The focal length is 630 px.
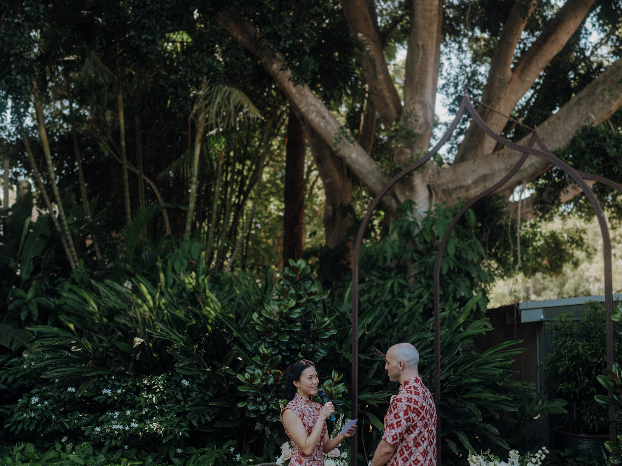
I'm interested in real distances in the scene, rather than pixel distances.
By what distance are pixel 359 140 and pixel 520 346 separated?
4.95 m

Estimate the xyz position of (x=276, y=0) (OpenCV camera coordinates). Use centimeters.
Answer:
(-46, -310, 852)

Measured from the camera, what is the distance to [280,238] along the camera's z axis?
1804 centimetres

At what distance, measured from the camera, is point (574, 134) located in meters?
8.95

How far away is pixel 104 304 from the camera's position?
7337 mm

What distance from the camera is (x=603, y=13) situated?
10.5 metres

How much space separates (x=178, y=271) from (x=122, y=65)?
3.81 m

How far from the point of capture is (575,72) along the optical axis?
35.4 feet

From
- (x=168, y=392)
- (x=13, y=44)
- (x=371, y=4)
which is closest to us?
(x=168, y=392)

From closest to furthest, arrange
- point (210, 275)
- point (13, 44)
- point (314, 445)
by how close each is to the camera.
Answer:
1. point (314, 445)
2. point (13, 44)
3. point (210, 275)

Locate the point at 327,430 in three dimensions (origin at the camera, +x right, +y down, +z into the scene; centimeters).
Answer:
(11, 129, 408)

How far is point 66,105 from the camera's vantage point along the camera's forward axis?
1387cm

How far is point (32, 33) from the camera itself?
8900mm

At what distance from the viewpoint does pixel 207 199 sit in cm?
1266

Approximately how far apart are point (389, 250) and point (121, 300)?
11.4ft

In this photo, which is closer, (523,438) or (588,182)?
(523,438)

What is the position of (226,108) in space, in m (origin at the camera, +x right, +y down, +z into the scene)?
(-1.16, -1.71, 8.76)

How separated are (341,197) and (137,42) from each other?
15.2 feet

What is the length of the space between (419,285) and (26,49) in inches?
220

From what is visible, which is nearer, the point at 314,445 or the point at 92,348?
the point at 314,445

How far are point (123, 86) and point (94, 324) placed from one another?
5.02 meters

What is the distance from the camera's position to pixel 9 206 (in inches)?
422

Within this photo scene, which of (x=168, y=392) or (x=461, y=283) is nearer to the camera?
(x=168, y=392)
